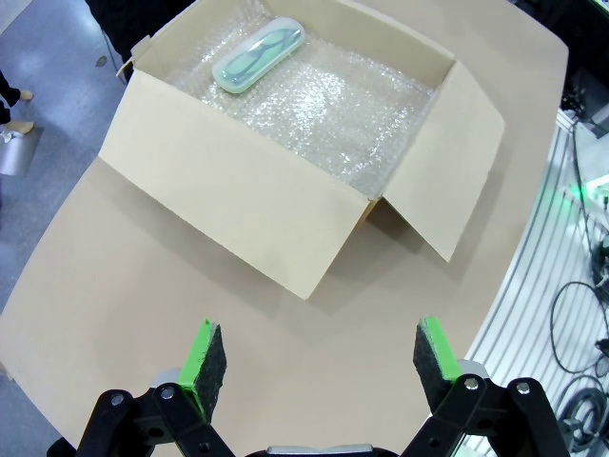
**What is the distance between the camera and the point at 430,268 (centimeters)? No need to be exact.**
Roughly 42 cm.

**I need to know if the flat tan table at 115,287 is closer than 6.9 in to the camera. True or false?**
false

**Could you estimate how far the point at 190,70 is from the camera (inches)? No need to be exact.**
Approximately 19 in.

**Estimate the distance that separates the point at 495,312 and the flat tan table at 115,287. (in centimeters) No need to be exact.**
About 61 cm, straight-line.

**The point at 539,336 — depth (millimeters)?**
Roughly 539 mm from the viewpoint.

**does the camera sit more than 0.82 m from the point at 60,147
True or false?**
true

